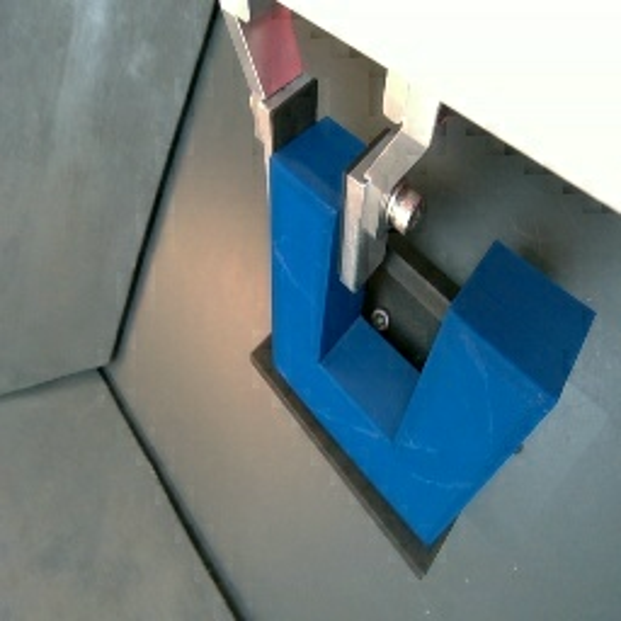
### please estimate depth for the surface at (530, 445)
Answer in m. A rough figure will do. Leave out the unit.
0.18

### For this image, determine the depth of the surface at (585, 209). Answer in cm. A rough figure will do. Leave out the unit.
16

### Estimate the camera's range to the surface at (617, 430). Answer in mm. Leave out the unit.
159

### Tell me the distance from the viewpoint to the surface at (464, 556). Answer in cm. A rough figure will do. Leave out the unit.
19

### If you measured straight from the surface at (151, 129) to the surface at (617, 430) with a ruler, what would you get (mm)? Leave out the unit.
309

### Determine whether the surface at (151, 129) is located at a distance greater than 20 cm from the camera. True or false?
True.

